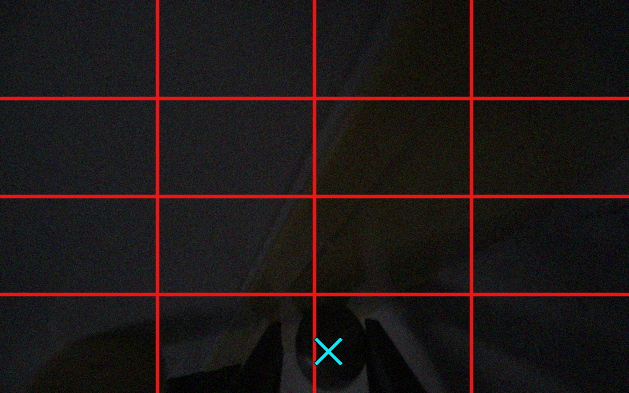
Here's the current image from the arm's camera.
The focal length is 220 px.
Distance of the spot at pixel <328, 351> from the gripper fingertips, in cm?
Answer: 1.8 centimeters
